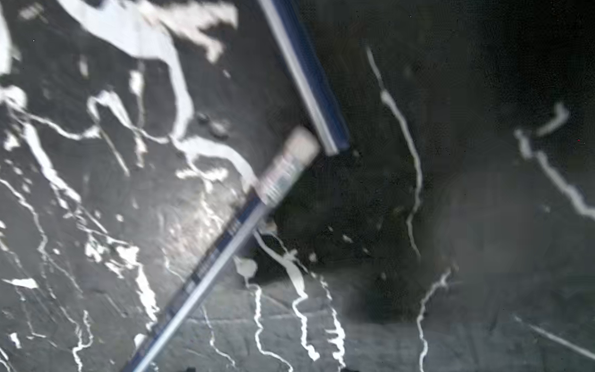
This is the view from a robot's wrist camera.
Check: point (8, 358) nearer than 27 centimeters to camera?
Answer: yes
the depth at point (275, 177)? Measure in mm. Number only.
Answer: 98
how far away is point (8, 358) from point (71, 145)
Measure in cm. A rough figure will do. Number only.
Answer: 11
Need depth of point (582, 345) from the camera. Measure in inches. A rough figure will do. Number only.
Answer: 4
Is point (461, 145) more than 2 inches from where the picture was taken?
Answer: yes
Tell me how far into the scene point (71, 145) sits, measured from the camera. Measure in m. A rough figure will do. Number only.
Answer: 0.10
